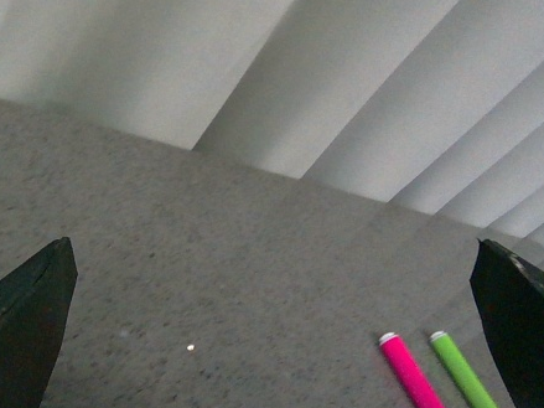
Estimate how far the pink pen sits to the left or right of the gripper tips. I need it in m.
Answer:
Right 0.122 metres
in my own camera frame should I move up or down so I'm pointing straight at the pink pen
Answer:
Down
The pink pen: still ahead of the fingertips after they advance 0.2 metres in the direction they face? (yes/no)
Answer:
No
